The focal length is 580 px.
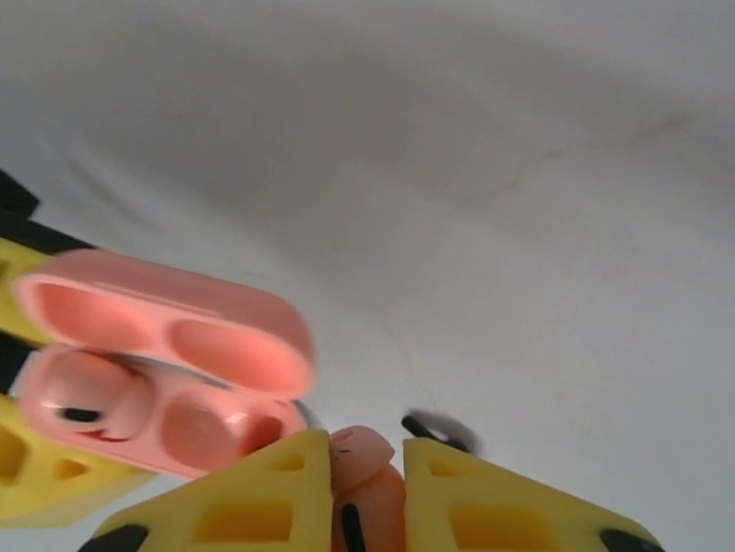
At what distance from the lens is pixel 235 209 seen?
0.288 meters

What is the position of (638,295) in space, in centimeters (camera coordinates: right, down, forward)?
(10.2, 0.7, 21.7)

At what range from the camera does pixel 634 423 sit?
0.705 ft

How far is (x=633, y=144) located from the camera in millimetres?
222

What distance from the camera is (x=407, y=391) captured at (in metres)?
0.248

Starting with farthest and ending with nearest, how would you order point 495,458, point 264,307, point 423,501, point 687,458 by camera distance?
point 495,458 > point 687,458 > point 264,307 > point 423,501

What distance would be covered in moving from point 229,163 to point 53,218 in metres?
0.126

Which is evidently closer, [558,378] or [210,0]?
[558,378]

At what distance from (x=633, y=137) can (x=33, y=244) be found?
207mm

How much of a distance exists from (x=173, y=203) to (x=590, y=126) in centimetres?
20.7

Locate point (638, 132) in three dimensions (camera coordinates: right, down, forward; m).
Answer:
(0.105, -0.055, 0.221)

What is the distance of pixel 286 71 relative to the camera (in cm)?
28.3

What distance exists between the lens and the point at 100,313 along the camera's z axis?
11.3cm

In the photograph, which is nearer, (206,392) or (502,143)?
(206,392)

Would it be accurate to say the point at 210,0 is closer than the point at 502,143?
No

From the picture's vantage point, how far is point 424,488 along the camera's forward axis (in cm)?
7.3

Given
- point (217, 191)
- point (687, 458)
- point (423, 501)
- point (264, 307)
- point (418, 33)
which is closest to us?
point (423, 501)

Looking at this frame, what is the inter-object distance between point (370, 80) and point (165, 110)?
0.121m

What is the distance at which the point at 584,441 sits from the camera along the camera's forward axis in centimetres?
22.1

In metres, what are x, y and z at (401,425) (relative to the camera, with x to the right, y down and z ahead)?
(0.014, 0.063, 0.248)

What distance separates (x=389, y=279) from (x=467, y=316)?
3.8 cm

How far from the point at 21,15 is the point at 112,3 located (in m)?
0.079

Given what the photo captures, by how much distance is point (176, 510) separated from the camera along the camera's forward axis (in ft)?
0.221
